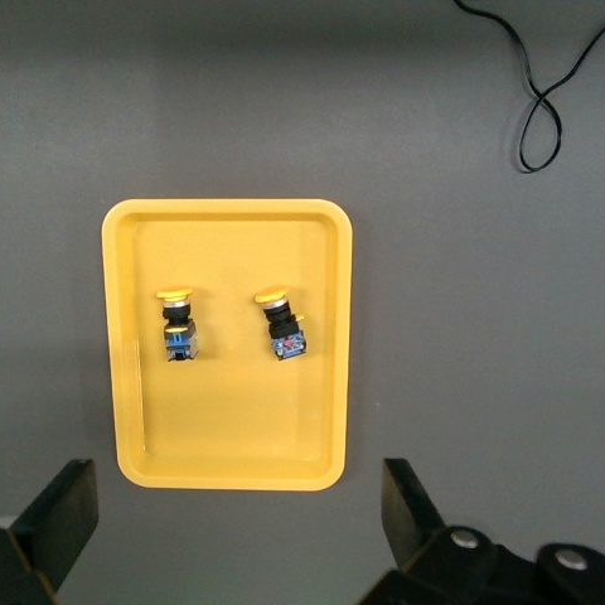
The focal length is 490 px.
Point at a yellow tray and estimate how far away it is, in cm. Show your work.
Location: (228, 419)
Edges: (226, 199), (226, 488)
Size in the image = 488 − 199 = 289 px
Physical size ≈ 33.3 cm
Depth = focal length × physical size / size in the image = 490 × 33.3 / 289 = 56.5 cm
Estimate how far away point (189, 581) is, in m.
0.64
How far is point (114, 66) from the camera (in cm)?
51.3
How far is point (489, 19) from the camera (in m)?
0.49
